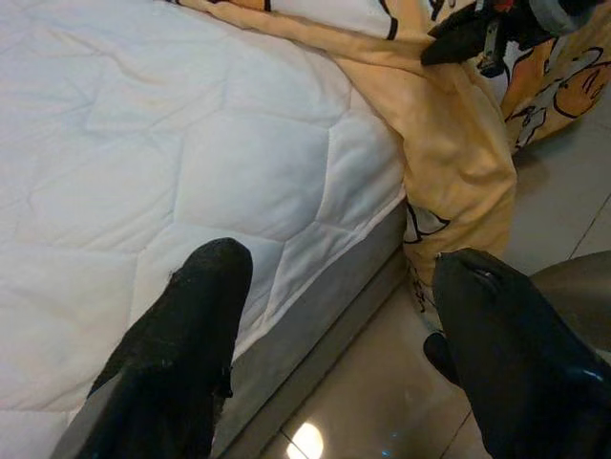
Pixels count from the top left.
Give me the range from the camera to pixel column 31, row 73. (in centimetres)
Maybe 36.4 centimetres.

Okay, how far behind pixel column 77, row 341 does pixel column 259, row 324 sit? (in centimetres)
Estimated 6.8 centimetres.

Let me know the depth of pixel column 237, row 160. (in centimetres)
Its depth is about 31.3 centimetres.

